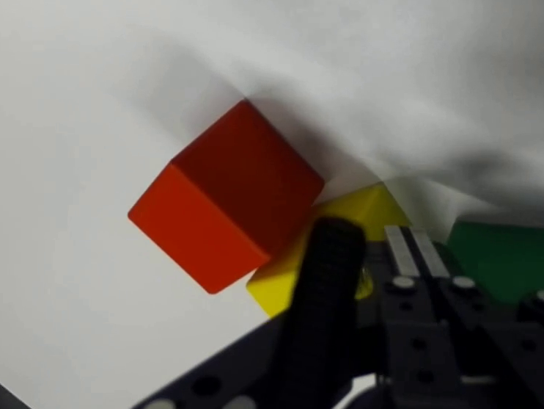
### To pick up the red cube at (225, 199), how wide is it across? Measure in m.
0.068m.

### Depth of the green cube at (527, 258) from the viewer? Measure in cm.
17.4cm.

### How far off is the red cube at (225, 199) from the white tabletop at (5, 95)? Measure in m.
0.187m.

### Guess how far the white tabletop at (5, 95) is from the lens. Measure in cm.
28.8cm.

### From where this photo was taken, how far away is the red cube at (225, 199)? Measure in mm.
183mm.

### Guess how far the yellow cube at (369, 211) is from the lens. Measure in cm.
19.4cm.

